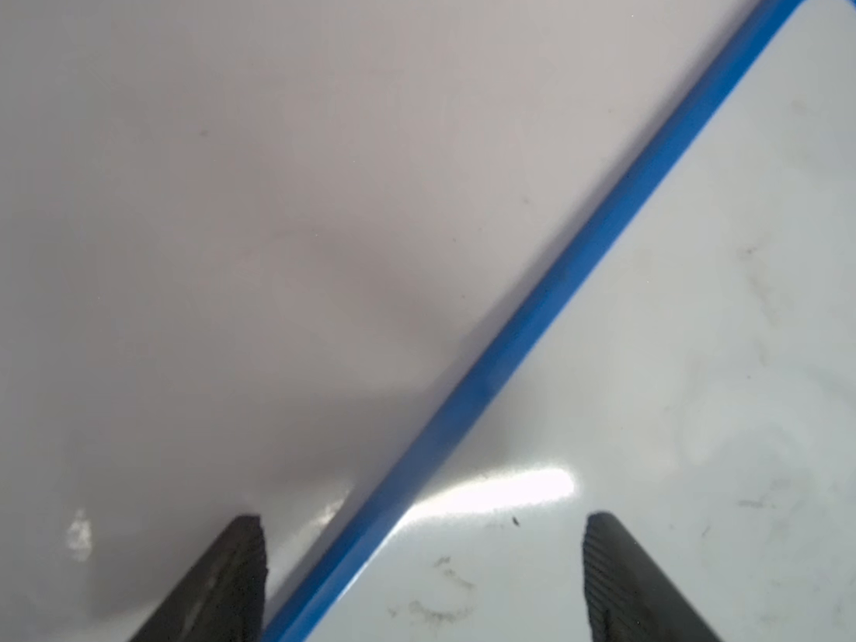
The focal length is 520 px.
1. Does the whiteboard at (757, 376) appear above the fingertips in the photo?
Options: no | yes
yes
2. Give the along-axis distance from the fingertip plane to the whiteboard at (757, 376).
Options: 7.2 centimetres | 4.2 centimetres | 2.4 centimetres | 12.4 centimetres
4.2 centimetres
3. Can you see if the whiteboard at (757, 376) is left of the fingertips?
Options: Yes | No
No
